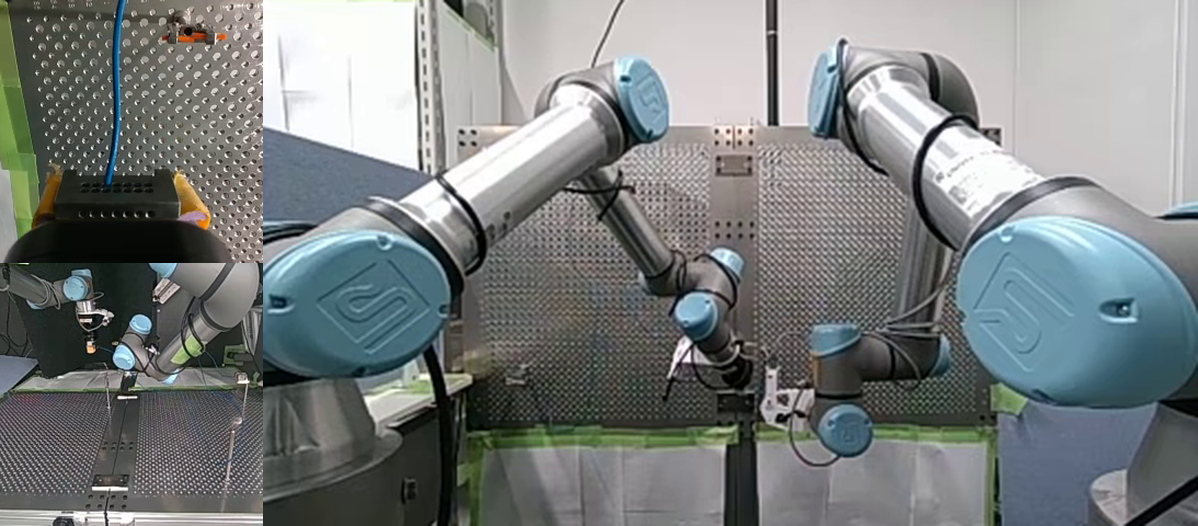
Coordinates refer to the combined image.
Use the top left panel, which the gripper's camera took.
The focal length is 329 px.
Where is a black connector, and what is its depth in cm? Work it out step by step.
Location: (124, 206)
Endpoints: (57, 194), (177, 194)
Span in pixels = 177 − 57 = 120 px
Actual span ≈ 4.3 cm
Depth = focal length × actual span ÷ span in pixels = 329 × 4.3 ÷ 120 = 11.8 cm
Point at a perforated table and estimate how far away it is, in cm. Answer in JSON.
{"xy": [217, 126], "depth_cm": 39.9}
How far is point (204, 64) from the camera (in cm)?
37.2
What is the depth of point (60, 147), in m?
0.439
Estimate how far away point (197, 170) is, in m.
0.426
